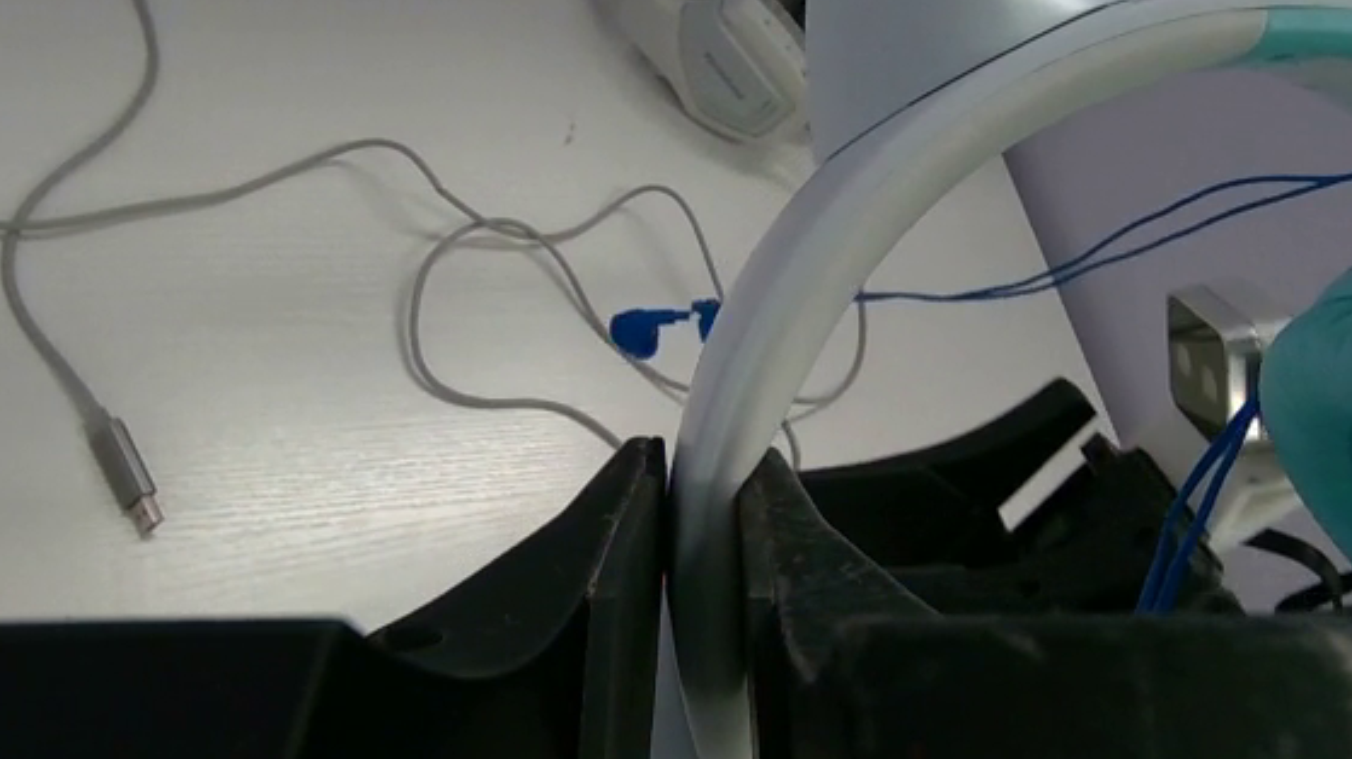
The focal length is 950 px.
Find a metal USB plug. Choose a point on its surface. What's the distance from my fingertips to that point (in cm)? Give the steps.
Where the fingertips would meet: pixel (702, 460), depth ≈ 14.9 cm
Metal USB plug: pixel (129, 477), depth ≈ 37.9 cm
Ahead = object depth − fingertip depth = 37.9 − 14.9 = 23.0 cm
Right of the fingertips ≈ -24.1 cm
Down from the fingertips ≈ 3.3 cm
Distance = √(ahead² + right² + down²) = √(23.0² + (-24.1)² + 3.3²) = 33.5 cm
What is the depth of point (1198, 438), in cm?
27.6
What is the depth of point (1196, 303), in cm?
28.6
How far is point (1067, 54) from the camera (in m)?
0.115
